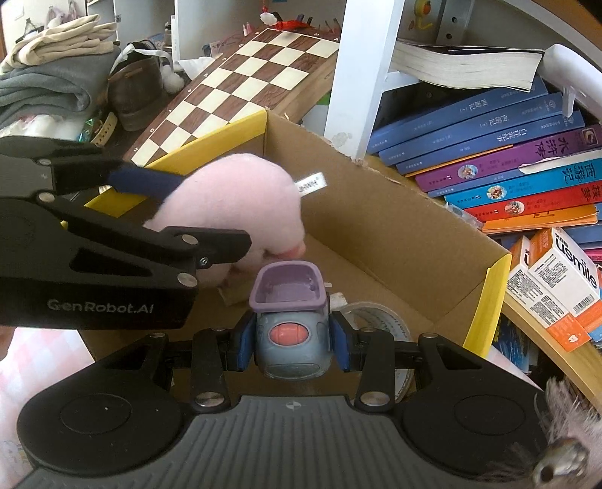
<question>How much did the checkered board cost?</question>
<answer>Can't tell from the photo.</answer>
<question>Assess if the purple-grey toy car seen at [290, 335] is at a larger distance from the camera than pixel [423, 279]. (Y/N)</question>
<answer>N</answer>
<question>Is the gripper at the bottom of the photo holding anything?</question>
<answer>Yes, it is holding a small grey object with a purple top between its blue-tipped jaws.</answer>
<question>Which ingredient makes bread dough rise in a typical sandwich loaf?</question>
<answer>Yeast</answer>
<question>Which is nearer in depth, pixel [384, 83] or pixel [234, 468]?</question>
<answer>pixel [234, 468]</answer>
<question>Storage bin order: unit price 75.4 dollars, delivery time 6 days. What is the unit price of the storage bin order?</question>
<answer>75.4 dollars</answer>
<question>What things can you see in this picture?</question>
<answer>Cardboard box, pink plush toy, purple and grey object, clear tape roll, books, checkered board, folded cloths, small boxes, grippers.</answer>
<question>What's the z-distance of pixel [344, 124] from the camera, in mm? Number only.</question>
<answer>234</answer>
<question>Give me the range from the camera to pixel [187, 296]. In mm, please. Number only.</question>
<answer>81</answer>
